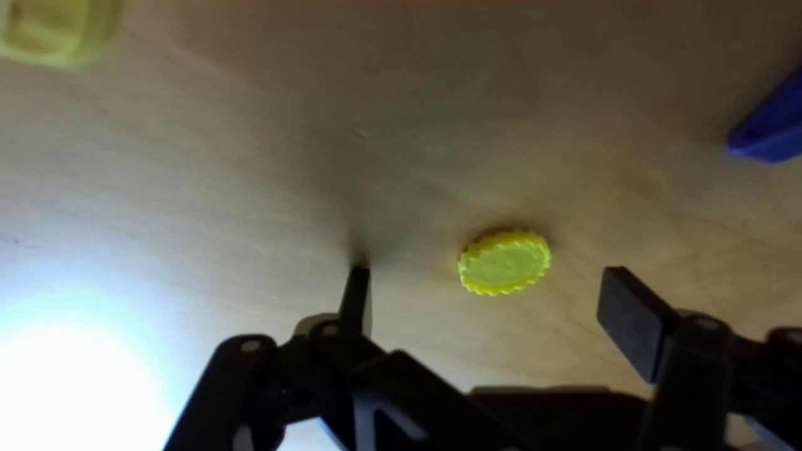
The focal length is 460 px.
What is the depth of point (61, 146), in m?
0.103
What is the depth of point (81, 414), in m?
0.217
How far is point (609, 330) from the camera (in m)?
0.154
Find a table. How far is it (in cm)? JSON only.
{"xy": [218, 188], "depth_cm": 11.8}
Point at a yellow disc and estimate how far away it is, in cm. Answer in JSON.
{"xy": [505, 263], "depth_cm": 15.0}
